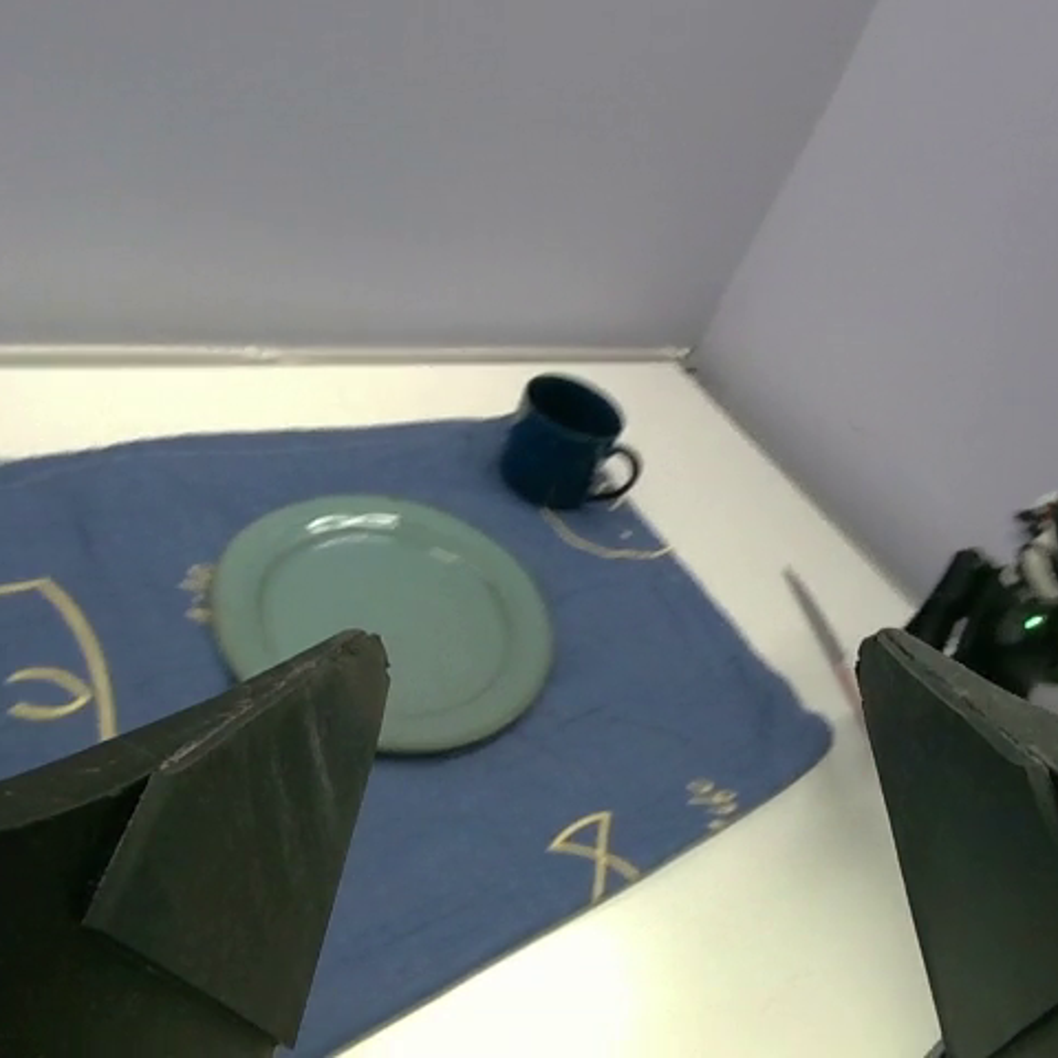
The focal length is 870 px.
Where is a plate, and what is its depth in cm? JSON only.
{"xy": [382, 618], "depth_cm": 56.7}
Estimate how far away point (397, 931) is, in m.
0.43
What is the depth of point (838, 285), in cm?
96.0
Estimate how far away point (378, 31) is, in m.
0.62
